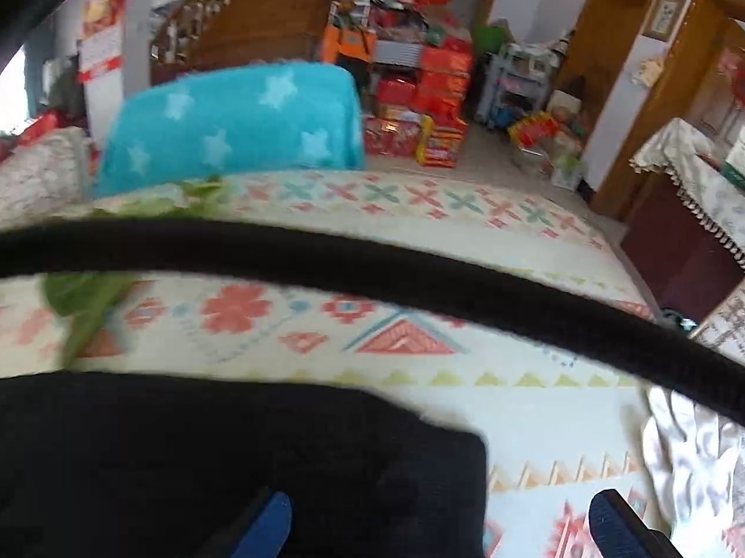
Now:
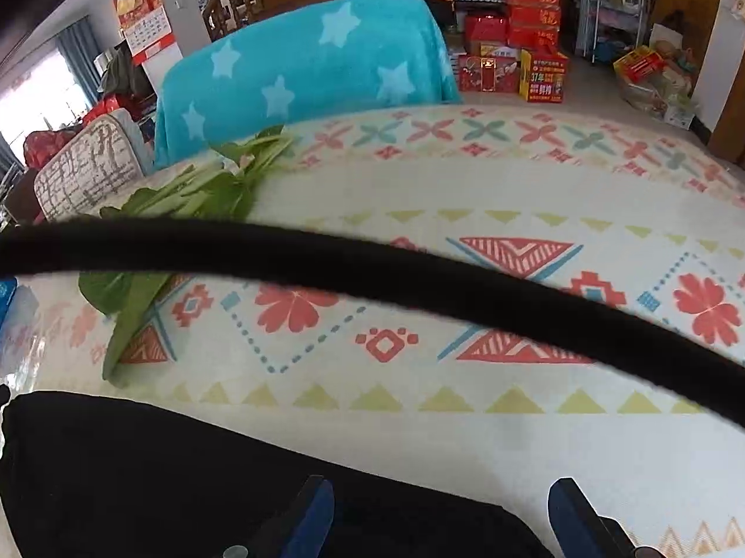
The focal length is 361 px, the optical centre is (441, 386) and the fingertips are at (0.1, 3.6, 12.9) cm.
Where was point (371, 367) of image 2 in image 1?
[292, 357]
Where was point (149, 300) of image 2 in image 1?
[104, 307]
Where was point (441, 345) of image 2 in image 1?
[344, 343]
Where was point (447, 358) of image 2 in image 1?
[348, 351]
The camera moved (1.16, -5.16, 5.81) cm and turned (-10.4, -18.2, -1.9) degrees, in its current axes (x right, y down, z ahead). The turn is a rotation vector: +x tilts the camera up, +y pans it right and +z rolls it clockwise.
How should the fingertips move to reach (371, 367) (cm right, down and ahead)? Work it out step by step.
In image 1: (292, 357)
Lens distortion: small
With the camera's turn undone = (292, 357) rotated by (10.4, 18.2, 1.9) degrees = (414, 291)
Shift in y = 291 - 367 = -76 px
Pixels from centre = 291 - 386 = -95 px
Depth = (focal length * move down - pixels from centre * move ahead) / shift = (361 * (-5.16) - (-95) * 5.81) / (-76) = (-1862.76 - (-551.95)) / (-76) = -1310.81 / (-76) = 17.2 cm
Right of the camera = (x - centre x) * depth / focal length = (371 - 441) * 17.2 / 361 = -3.3 cm
Down from the camera = (y - centre y) * depth / focal length = (367 - 386) * 17.2 / 361 = -0.9 cm
Offset = (right, down, depth) - fingertips = (-3.3, -0.9, 17.2) - (0.1, 3.6, 12.9) = (-3.4, -4.5, 4.3) cm
Is that point where the fingertips would close? no
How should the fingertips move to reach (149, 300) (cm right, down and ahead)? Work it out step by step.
In image 1: (104, 307)
Lens distortion: too large to triangulate
Depth by eye ~ 18.8 cm
Right of the camera ~ -20.6 cm
Down from the camera ~ -6.0 cm
Offset = (right, down, depth) - fingertips = (-20.6, -6.0, 18.8) - (0.1, 3.6, 12.9) = (-20.7, -9.6, 5.9) cm
Is that point where the fingertips would close? no
